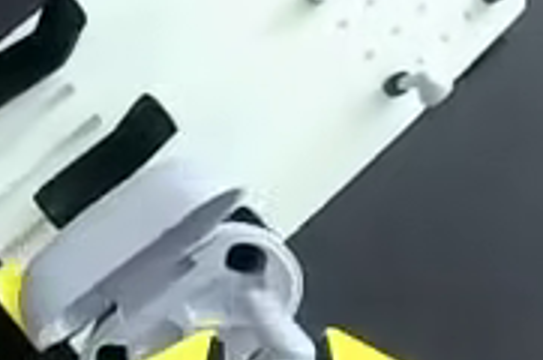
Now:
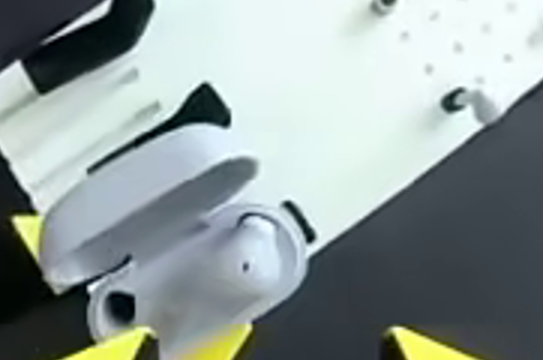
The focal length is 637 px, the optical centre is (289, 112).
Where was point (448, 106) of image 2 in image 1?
[391, 91]
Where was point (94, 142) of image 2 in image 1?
[36, 165]
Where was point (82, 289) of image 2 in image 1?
[64, 346]
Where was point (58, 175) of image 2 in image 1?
[1, 203]
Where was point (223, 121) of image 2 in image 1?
[169, 132]
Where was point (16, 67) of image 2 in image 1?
out of view
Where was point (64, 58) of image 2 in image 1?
out of view
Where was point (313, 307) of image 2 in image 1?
hidden
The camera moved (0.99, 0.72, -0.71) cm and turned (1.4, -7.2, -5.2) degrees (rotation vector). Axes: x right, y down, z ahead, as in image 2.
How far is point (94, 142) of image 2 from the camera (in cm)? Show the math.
Match in image 1: (36, 165)
Lens distortion: too large to triangulate
Depth by eye: about 29.4 cm
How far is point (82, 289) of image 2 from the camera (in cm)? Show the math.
Match in image 1: (64, 346)
Lens distortion: too large to triangulate
Depth by eye: about 13.3 cm
